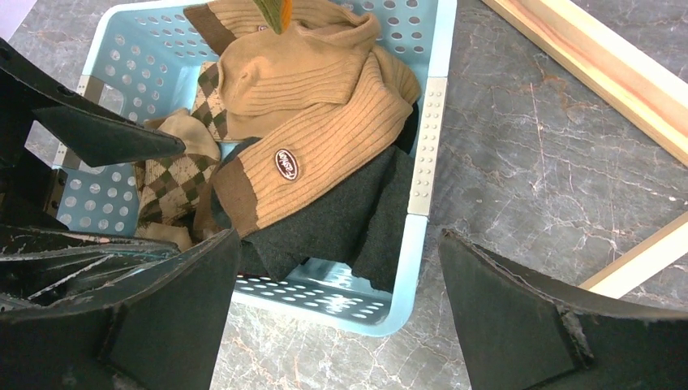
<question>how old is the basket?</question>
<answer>Can't tell from the photo.</answer>
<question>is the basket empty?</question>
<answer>No, there are fabric items inside it.</answer>
<question>Camera distance of the wooden bar at pixel (584,57)? Round it. Say it as you would aloud.</question>
<answer>twenty-three centimetres</answer>
<question>Checking: how far is the point at pixel (341,219) from my camera right now? Round it. Say it as you would aloud.</question>
<answer>twenty-four centimetres</answer>
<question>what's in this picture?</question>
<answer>A wrist or gripper camera view of a light blue plastic basket holding brown and dark knit fabric items, on a grey marbled surface with pale wooden pieces to the right.</answer>
